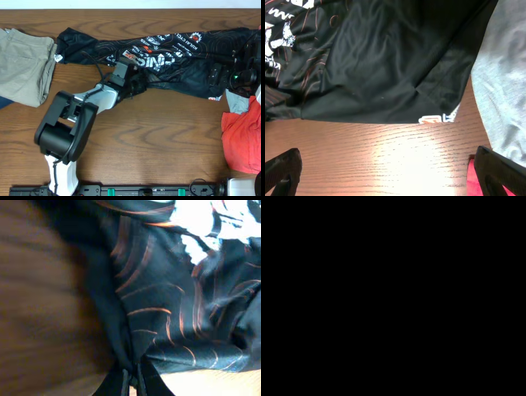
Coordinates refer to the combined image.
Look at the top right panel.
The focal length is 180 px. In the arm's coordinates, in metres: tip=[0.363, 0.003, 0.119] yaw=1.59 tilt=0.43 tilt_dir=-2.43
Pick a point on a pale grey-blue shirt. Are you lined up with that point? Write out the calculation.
Pale grey-blue shirt: at (524, 81)
Spot straight below the gripper: (415, 115)
Error right in the picture: about 0.111 m
Error up in the picture: about 0.043 m
Picture right, in the arm's axes = (cos(yaw), sin(yaw)) = (cos(1.59), sin(1.59)) = (-0.019, 1.000)
Picture up, in the arm's axes = (-sin(yaw), cos(yaw)) = (-1.000, -0.019)
Move = error right * picture right + error up * picture up = 0.111 * (-0.019, 1.000) + 0.043 * (-1.000, -0.019) = (-0.045, 0.110) m
Goal = tip + move = (0.363, 0.003) + (-0.045, 0.110) = (0.318, 0.113) m
Length of the move = sqrt((-0.045)^2 + 0.110^2) = 0.119 m
Lined up (within 0.02 m)? 0.119 >= 0.02, so no
